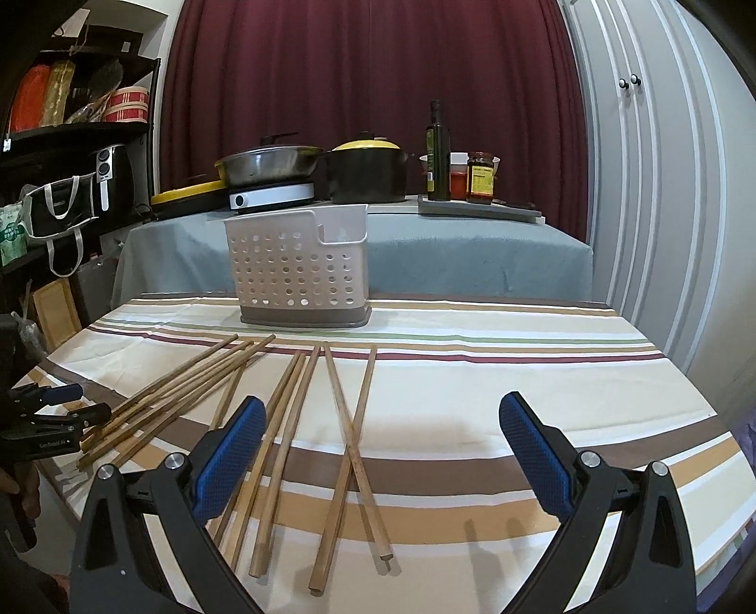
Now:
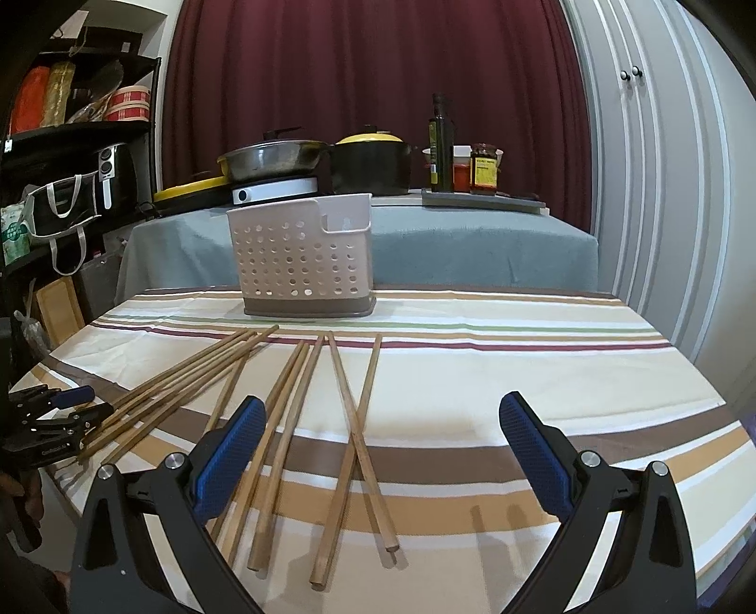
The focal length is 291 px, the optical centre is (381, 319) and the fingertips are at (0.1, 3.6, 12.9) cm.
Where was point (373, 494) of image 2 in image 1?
[368, 504]
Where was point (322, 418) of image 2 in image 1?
[318, 429]
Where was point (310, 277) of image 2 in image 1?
[306, 287]
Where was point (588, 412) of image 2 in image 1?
[578, 424]
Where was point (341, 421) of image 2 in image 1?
[337, 432]
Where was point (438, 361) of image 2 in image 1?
[432, 374]
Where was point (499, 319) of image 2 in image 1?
[492, 330]
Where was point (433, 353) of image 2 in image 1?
[427, 366]
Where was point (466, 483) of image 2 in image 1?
[458, 494]
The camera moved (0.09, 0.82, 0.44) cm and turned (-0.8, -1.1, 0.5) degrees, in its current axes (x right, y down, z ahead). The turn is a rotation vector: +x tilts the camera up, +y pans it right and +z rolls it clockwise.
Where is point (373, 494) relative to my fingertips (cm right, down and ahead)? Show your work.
In image 1: (368, 504)
Lens distortion: too large to triangulate
Estimated depth ≈ 14.2 cm
Right of the camera ≈ -0.5 cm
Down from the camera ≈ 9.8 cm
From the fingertips = (right, down, depth) - fingertips = (-0.5, 9.8, 14.2) - (0.1, 3.6, 12.9) = (-0.6, 6.2, 1.3) cm
If I closed now, would that point be between the fingertips? no
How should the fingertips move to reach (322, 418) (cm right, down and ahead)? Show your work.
In image 1: (318, 429)
Lens distortion: small
Corrected for the turn = (318, 429) rotated by (0.8, 1.1, -0.5) degrees = (325, 424)
Parallax in y = 424 - 418 = 6 px, too small to triangulate
Estimated depth ≈ 20.2 cm
Right of the camera ≈ -4.4 cm
Down from the camera ≈ 7.3 cm
From the fingertips = (right, down, depth) - fingertips = (-4.4, 7.3, 20.2) - (0.1, 3.6, 12.9) = (-4.5, 3.7, 7.3) cm
If I closed now, would that point be between the fingertips? no
